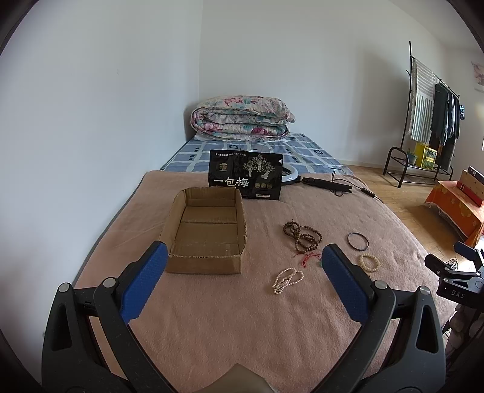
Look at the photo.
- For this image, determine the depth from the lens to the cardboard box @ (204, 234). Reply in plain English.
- Maybe 44.8 centimeters.
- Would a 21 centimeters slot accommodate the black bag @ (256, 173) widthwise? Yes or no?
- yes
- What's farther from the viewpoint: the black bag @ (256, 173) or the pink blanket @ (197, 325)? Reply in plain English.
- Farther: the black bag
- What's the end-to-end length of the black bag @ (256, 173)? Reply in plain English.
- Somewhere around 23.4 centimeters.
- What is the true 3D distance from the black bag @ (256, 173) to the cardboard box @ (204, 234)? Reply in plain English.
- It comes to 25.6 centimeters.
